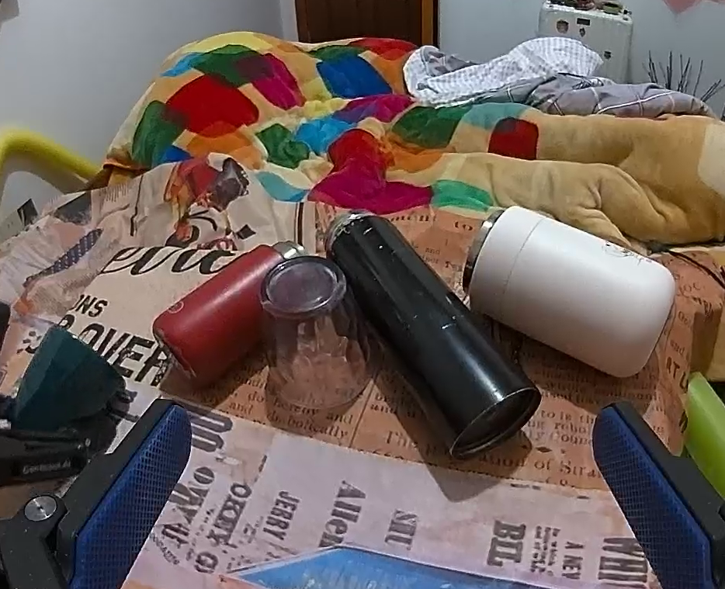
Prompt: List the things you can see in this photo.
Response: There are red, black and white bottles, a clear glass, a dark teal object, a printed cloth and a colourful blanket.

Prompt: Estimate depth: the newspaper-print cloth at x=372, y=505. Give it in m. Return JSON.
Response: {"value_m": 0.266}

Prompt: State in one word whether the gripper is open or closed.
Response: Open

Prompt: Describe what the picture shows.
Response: Several bottles and an upside-down clear glass lie on a newspaper-print cloth in front of a gripper, with a colourful patchwork blanket behind them.

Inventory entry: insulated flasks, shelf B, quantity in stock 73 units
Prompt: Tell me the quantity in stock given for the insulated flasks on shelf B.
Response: The quantity in stock is 73 units.

